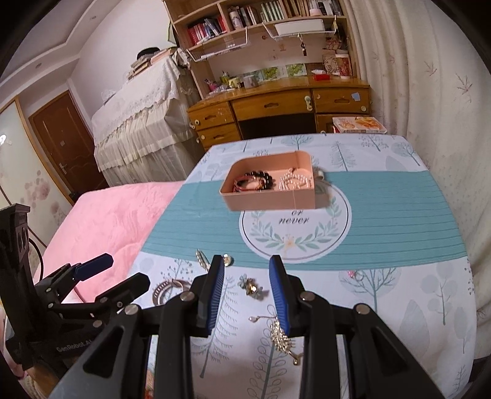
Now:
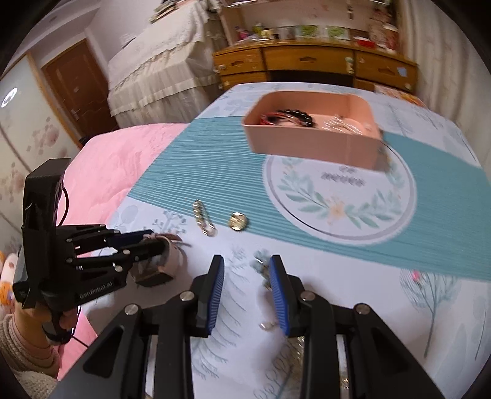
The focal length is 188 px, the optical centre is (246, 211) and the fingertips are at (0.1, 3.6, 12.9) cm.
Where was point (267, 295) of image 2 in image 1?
[252, 303]
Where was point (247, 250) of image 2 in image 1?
[235, 277]
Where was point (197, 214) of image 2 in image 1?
[199, 259]
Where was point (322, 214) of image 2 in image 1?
[280, 247]
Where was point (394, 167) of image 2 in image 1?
[334, 201]
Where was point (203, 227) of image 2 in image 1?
[205, 267]
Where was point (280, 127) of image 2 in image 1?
[247, 193]
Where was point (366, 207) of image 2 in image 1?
[310, 237]
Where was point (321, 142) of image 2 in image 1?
[276, 198]
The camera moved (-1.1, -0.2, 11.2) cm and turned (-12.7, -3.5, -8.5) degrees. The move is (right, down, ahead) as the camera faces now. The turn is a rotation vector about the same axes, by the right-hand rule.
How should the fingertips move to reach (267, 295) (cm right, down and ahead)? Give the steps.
Same point in image 1: (252, 303)
Lens distortion: too large to triangulate
Depth ≈ 15.0 cm
Right of the camera ≈ 1.8 cm
Down from the camera ≈ 7.2 cm
From the fingertips = (right, down, depth) − fingertips = (1.8, 7.2, 15.0) − (0.1, 3.6, 12.9) = (1.7, 3.6, 2.1) cm
Between the fingers? no
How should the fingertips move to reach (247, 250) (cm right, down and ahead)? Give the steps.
Same point in image 1: (235, 277)
Lens distortion: too large to triangulate
Depth ≈ 17.8 cm
Right of the camera = (x − centre x) × depth ÷ focal length = (247 − 246) × 17.8 ÷ 188 = 0.1 cm
Down from the camera = (y − centre y) × depth ÷ focal length = (250 − 211) × 17.8 ÷ 188 = 3.7 cm
From the fingertips = (right, down, depth) − fingertips = (0.1, 3.7, 17.8) − (0.1, 3.6, 12.9) = (0.0, 0.1, 4.9) cm
Between the fingers? no
